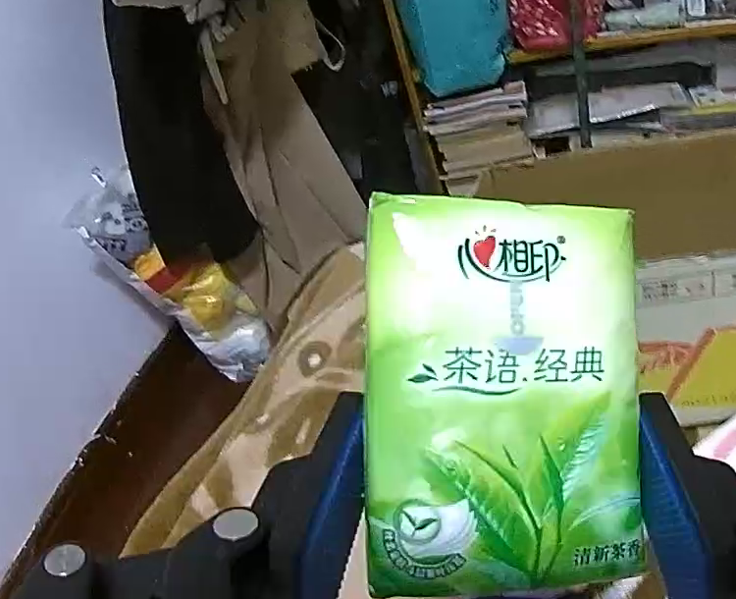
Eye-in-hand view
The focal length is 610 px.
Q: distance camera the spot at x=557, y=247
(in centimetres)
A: 10.4 centimetres
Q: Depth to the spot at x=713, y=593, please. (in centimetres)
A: 6.1 centimetres
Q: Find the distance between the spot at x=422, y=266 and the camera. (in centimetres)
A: 10.5 centimetres
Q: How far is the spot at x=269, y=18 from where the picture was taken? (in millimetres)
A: 987 millimetres
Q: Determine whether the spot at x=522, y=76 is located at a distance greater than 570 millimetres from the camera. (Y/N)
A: Y
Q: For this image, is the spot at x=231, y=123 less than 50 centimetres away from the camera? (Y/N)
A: N
